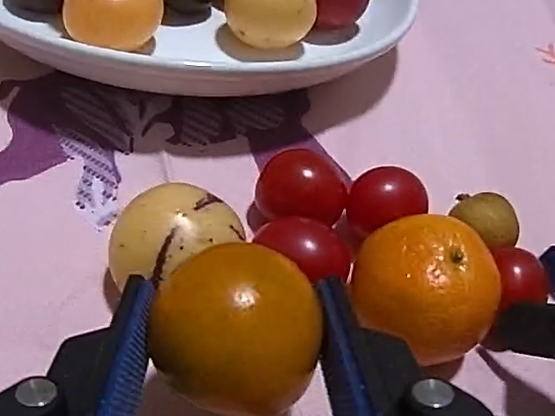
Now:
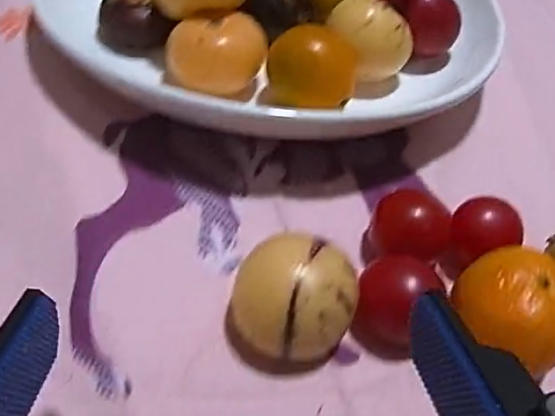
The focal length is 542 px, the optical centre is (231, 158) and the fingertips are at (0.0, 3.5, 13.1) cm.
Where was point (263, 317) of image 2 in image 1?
[132, 260]
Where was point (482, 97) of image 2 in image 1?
[394, 71]
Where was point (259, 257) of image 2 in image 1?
[137, 205]
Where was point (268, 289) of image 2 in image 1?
[141, 232]
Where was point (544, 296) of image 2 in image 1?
[453, 270]
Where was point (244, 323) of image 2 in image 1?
[113, 270]
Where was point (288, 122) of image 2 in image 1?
[179, 75]
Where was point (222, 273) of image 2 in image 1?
[99, 224]
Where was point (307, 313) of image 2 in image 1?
[180, 261]
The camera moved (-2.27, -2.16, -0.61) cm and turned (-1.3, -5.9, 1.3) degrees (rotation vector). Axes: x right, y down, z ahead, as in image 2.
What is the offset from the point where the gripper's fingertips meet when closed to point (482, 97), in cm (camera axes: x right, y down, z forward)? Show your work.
Match in image 1: (394, 71)
Lens distortion: large, but it has little effect on this depth
Without the rotation = (394, 71) rotated by (1.3, 5.9, -1.3) degrees = (456, 50)
Disparity in y = 50 - 97 = -47 px
Pixels from centre = 50 - 158 = -108 px
Depth = (focal length × move down - pixels from centre × move ahead) / disparity = (542 × (-2.16) - (-108) × (-0.61)) / (-47) = (-1170.72 - 65.88) / (-47) = -1236.6 / (-47) = 26.3 cm
Right of the camera ≈ 13.2 cm
Down from the camera ≈ -3.2 cm
Offset = (right, down, depth) - fingertips = (13.2, -3.2, 26.3) - (0.0, 3.5, 13.1) = (13.2, -6.7, 13.2) cm
Would closing now pinch that exact spot? no
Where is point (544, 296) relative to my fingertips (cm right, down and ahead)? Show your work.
Match in image 1: (453, 270)
Lens distortion: too large to triangulate
Depth ≈ 14.3 cm
Right of the camera ≈ 9.7 cm
Down from the camera ≈ 4.3 cm
Offset = (right, down, depth) - fingertips = (9.7, 4.3, 14.3) - (0.0, 3.5, 13.1) = (9.7, 0.8, 1.2) cm
Would closing now pinch that exact spot? no
